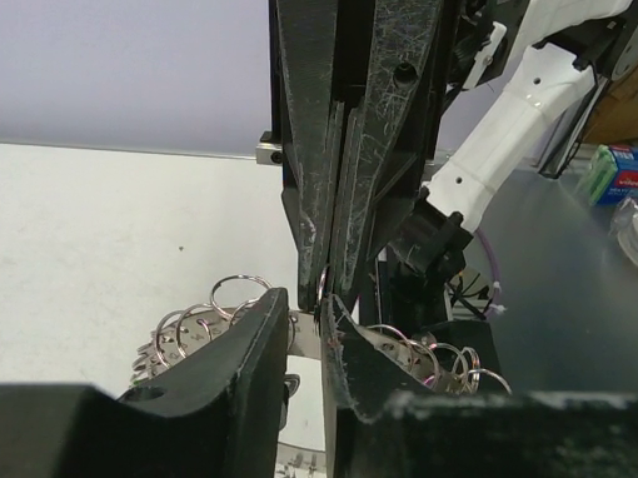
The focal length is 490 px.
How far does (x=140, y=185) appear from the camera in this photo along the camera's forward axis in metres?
0.734

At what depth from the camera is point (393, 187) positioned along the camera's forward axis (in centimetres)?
19.4

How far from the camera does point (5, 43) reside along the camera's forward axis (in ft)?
2.343

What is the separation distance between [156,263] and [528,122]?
46.7cm

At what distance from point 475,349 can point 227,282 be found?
1.039ft

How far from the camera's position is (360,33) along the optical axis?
17.2cm

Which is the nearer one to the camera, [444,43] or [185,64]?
[444,43]

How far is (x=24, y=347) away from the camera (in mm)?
547

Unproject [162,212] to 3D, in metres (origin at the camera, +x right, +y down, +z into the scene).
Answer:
(-0.224, -0.038, 0.701)

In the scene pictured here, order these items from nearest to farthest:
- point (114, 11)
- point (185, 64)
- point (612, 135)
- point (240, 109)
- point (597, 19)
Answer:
point (597, 19) < point (114, 11) < point (185, 64) < point (240, 109) < point (612, 135)

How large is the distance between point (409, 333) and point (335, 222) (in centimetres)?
44.7

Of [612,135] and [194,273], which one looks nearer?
[194,273]

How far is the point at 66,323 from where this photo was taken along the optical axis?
0.571m

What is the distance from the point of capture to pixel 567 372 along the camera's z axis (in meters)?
0.572

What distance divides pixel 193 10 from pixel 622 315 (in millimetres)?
703

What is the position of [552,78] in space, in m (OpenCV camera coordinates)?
(0.220, -0.151, 0.463)

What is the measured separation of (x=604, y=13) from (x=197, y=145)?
0.626 m

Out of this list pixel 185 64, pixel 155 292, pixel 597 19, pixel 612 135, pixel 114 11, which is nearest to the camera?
pixel 597 19

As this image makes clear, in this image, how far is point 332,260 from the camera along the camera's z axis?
0.164 metres

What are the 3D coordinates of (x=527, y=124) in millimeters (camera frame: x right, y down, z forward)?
(198, -109, 467)

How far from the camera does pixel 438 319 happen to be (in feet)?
1.971

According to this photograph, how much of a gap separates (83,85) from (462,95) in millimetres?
592
